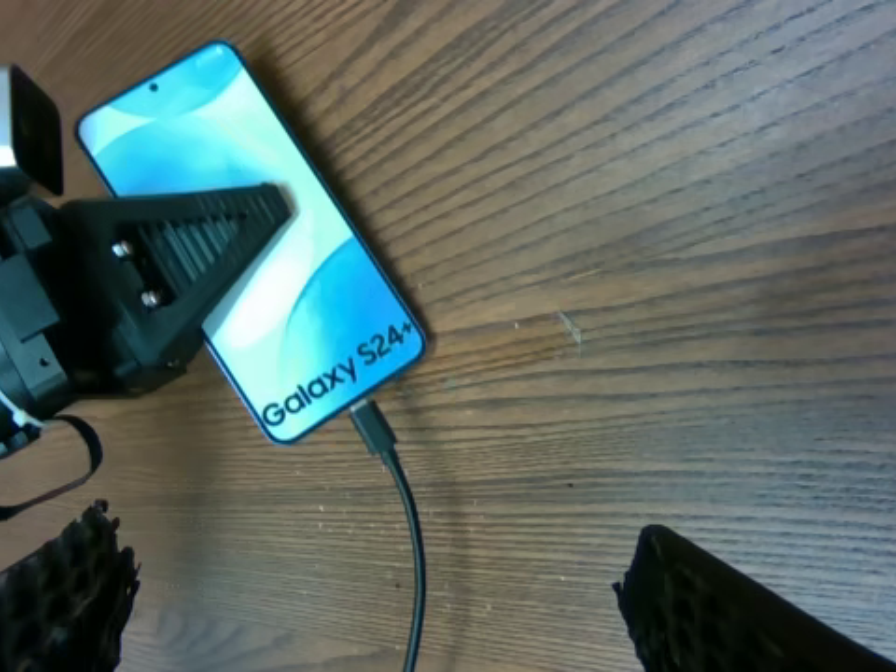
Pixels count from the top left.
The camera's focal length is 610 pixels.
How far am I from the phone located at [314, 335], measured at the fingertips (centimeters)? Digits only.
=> 15.8
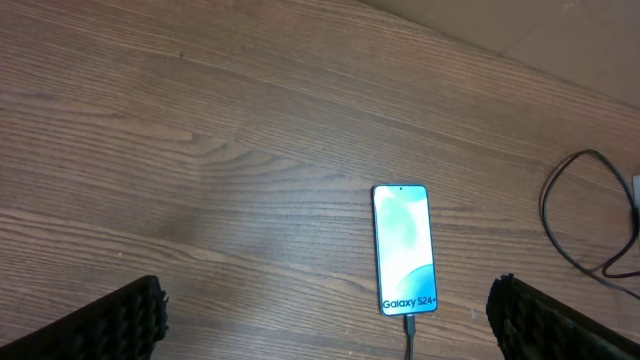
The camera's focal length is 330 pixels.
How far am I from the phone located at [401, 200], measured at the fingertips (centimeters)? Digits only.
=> 33.4
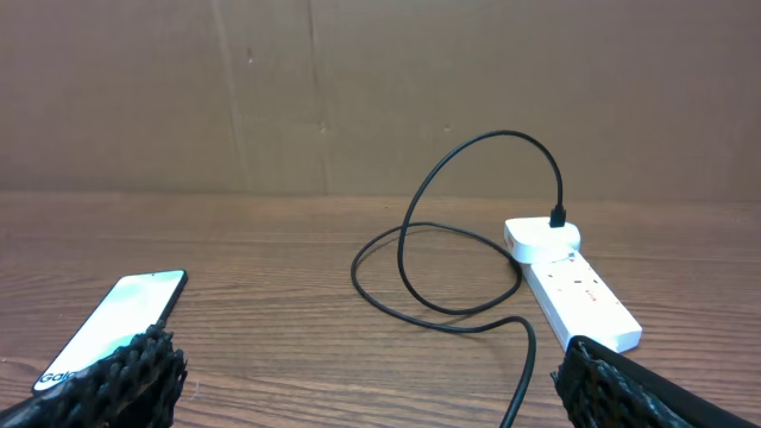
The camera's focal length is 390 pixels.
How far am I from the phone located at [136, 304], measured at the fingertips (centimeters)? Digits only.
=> 39.2
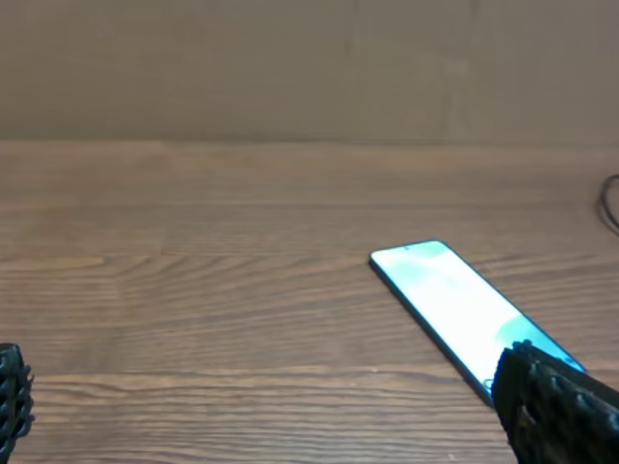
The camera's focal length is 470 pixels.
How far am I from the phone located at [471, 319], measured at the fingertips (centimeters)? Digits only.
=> 29.2
